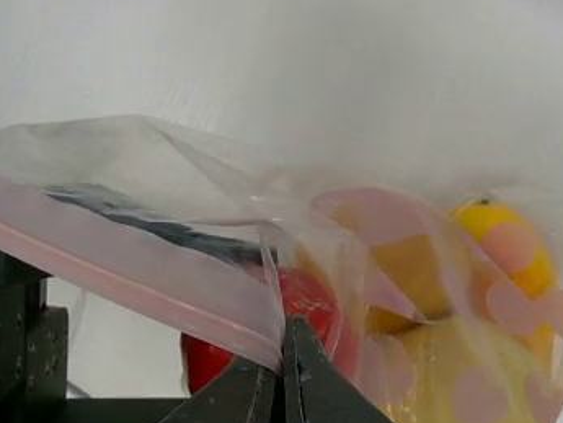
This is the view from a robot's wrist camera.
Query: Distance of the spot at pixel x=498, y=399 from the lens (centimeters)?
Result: Around 26.0 centimeters.
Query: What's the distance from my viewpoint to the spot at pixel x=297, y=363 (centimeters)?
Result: Depth: 11.1 centimeters.
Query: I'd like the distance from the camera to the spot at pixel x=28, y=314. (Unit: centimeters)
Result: Roughly 21.8 centimeters.
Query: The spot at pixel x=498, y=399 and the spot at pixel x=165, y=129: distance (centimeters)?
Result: Close to 25.6 centimeters.
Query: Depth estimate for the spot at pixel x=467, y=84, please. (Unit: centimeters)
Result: The spot at pixel x=467, y=84 sits about 36.5 centimeters away.
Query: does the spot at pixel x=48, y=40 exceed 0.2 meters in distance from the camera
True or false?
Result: True.
